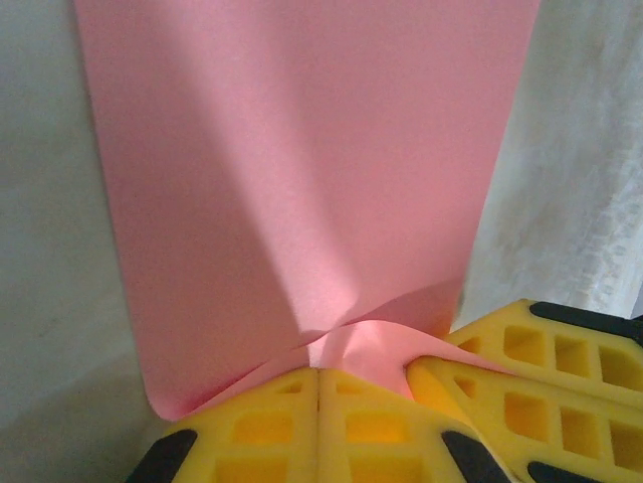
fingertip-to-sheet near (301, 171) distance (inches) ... 2.0
